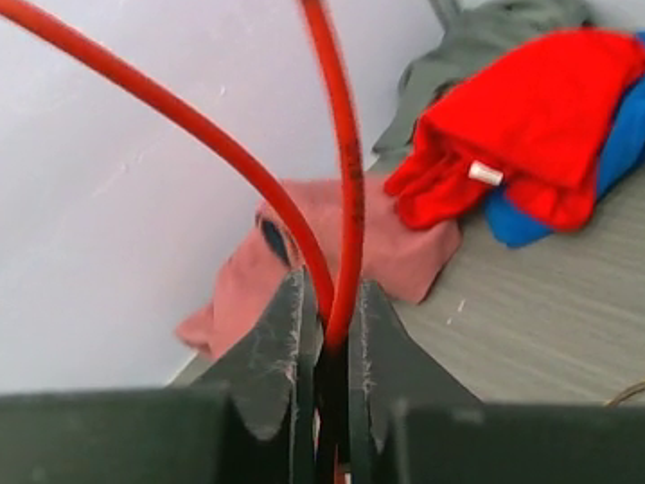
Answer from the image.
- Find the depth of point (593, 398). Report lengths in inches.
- approximately 18.1 in
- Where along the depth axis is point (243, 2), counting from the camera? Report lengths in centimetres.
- approximately 74.2 cm
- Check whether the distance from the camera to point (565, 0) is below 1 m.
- yes
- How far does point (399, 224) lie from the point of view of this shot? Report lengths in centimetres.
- approximately 63.1 cm
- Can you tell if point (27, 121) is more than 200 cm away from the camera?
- no
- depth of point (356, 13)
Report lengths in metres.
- approximately 0.818 m
